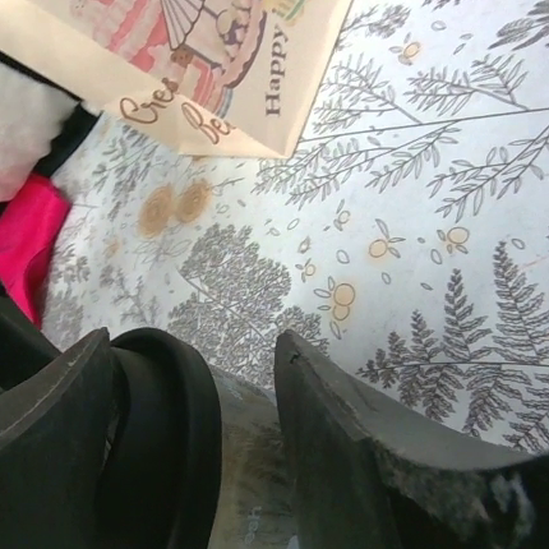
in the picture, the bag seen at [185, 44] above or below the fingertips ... above
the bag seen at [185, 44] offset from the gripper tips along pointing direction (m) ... 0.173
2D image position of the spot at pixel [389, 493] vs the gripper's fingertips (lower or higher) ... lower
